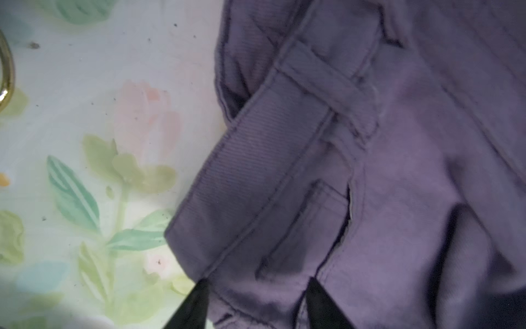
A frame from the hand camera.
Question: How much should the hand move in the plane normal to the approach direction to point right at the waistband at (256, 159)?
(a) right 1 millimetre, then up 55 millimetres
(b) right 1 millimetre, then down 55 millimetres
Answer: (a)

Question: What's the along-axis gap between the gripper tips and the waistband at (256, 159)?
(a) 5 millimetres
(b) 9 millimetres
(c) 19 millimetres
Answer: (c)

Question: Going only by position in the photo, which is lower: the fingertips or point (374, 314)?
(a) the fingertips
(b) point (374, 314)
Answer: (b)

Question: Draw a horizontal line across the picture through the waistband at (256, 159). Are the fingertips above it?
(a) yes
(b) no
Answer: (b)

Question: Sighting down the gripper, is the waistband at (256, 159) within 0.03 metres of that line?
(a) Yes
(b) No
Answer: (b)

